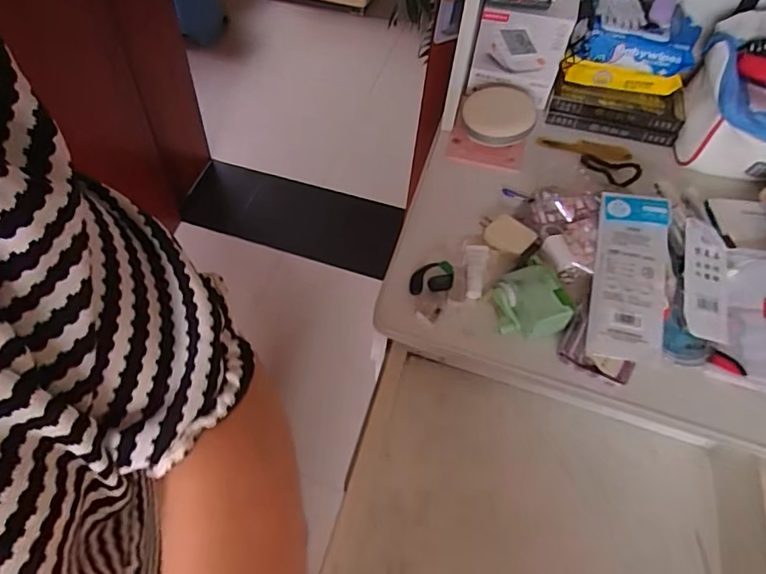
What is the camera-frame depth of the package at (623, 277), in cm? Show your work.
Opposite edges: (640, 196), (623, 360)
Real size across the line of sight ≈ 18.9 cm
Size in pixels = √((640 - 623)² + (360 - 196)²) = 165 px
Focal length ≈ 530 px
Distance from the camera = focal length × real size / size in pixels = 530 × 18.9 / 165 = 60.7 cm
